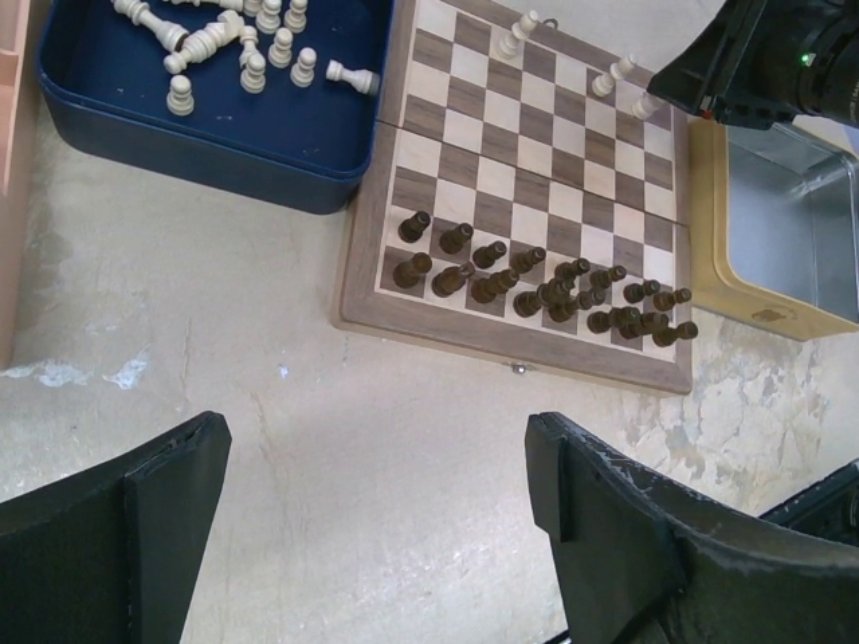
In camera coordinates, the board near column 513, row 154 has a depth of 17 inches.
The side offset from the fingertips to the blue tray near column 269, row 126 works out to 4 inches to the left.
Relative to the gripper, the board is on the right.
Along the camera's viewing axis, the blue tray is 15 inches out.
